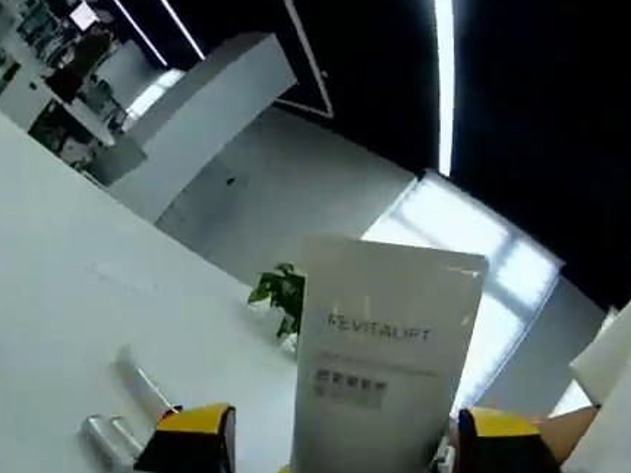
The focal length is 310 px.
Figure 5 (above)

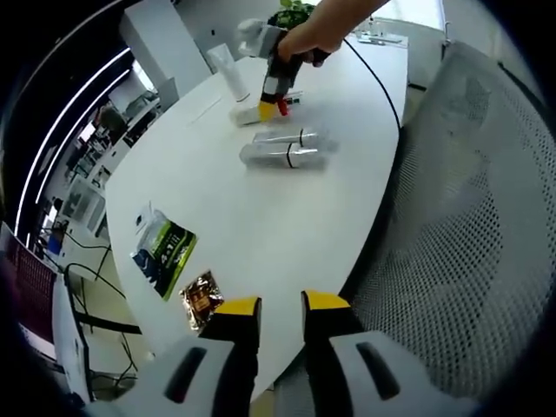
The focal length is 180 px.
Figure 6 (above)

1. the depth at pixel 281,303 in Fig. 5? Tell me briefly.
Looks like 123 cm.
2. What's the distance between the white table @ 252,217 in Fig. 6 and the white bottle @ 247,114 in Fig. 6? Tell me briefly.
approx 24 cm
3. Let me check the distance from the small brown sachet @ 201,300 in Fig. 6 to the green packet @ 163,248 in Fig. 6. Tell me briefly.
It comes to 12 cm.
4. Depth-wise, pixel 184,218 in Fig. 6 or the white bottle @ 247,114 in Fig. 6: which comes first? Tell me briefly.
Looks like pixel 184,218 in Fig. 6.
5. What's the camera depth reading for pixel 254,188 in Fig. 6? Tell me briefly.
Looks like 26 cm.
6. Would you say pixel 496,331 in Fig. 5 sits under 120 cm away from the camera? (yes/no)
No.
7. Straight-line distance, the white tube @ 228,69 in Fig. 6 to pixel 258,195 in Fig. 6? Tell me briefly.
Approximately 31 cm.
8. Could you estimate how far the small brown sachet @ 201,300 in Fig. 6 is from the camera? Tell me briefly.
The depth is 20 cm.
